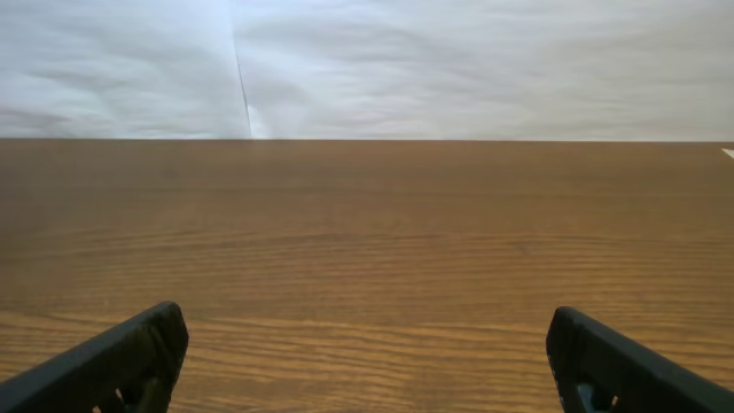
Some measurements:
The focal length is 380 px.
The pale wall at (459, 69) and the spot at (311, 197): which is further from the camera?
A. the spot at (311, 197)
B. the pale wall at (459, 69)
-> B
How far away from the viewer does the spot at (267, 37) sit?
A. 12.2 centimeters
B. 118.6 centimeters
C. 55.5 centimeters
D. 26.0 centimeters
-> C
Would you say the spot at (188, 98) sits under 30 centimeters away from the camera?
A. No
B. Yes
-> A
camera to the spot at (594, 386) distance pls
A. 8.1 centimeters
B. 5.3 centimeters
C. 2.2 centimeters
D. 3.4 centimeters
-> A
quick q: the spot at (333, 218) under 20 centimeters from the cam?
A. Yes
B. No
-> B
